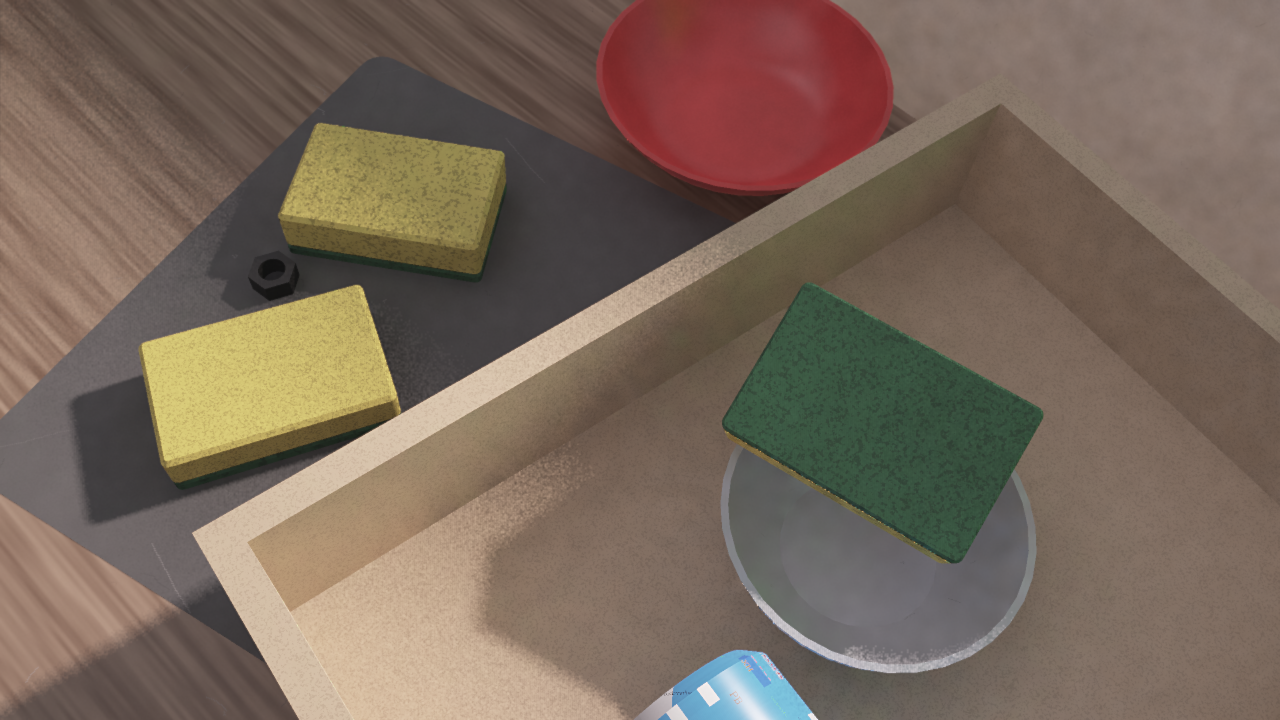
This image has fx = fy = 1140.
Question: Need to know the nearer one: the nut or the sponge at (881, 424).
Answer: the sponge

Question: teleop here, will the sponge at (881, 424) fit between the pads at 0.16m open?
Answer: yes

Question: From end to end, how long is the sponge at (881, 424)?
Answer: 0.099m

